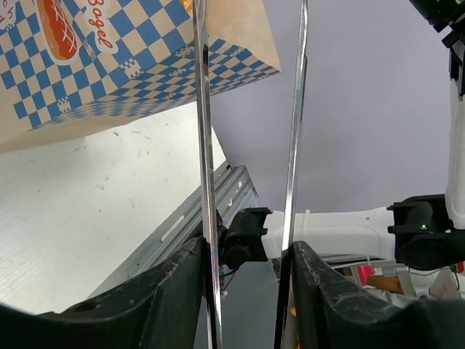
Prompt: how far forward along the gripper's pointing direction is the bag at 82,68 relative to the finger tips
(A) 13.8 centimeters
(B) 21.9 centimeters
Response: A

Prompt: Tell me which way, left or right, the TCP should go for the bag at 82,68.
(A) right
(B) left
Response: B

